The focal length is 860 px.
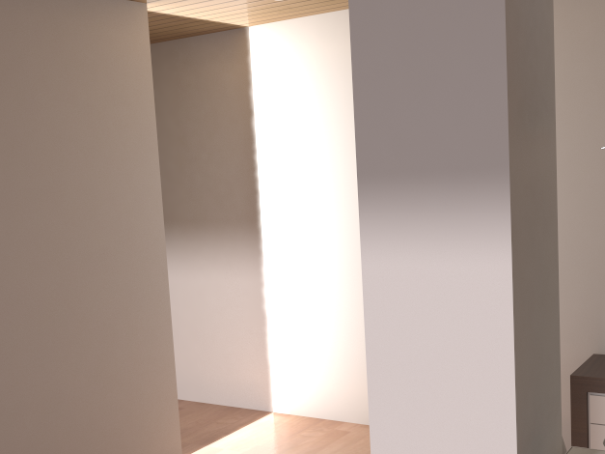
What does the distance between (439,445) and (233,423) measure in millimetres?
3829

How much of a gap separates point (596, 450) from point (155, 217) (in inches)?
116

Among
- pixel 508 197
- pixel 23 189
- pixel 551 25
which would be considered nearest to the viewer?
pixel 508 197

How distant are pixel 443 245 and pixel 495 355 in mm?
297

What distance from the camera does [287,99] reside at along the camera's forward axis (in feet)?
19.0

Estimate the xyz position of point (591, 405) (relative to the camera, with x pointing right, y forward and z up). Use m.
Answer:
(1.46, 4.41, -0.90)

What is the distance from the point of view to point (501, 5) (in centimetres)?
203

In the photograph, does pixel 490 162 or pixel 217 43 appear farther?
pixel 217 43

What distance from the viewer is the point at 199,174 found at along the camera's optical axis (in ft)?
20.4

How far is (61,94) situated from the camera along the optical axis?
13.8 feet

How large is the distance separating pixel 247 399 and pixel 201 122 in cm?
204

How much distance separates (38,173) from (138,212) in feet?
2.42

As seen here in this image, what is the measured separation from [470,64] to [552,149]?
1.41 feet

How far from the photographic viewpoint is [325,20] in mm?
5575

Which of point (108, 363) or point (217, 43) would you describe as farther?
point (217, 43)

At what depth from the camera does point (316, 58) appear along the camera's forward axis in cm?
564

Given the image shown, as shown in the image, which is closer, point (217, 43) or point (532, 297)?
point (532, 297)

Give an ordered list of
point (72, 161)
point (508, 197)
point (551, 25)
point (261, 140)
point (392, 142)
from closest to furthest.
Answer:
point (508, 197) < point (392, 142) < point (551, 25) < point (72, 161) < point (261, 140)

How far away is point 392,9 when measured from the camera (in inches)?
85.3

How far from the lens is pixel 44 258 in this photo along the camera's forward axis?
4.10m

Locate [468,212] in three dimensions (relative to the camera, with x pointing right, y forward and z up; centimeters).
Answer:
(40, 212, 4)

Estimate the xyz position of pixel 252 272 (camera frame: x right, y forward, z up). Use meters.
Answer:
(-0.36, 6.07, -0.33)

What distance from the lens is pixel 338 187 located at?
18.5 ft
